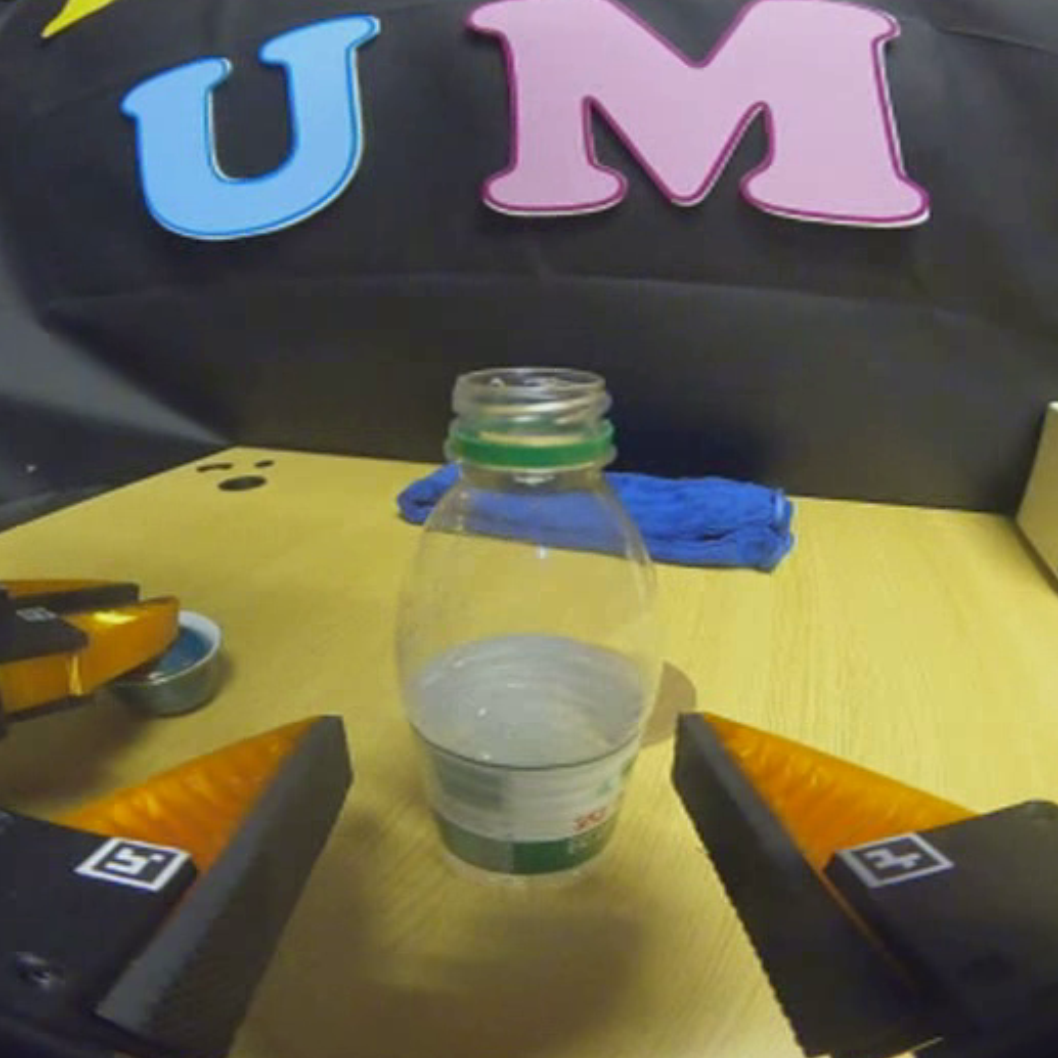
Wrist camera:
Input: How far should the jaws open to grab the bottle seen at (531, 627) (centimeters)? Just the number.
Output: 5.9
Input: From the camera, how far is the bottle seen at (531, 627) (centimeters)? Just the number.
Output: 13.4
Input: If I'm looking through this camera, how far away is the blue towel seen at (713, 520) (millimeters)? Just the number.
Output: 456
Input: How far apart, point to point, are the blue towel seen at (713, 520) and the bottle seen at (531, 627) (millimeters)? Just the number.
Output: 352
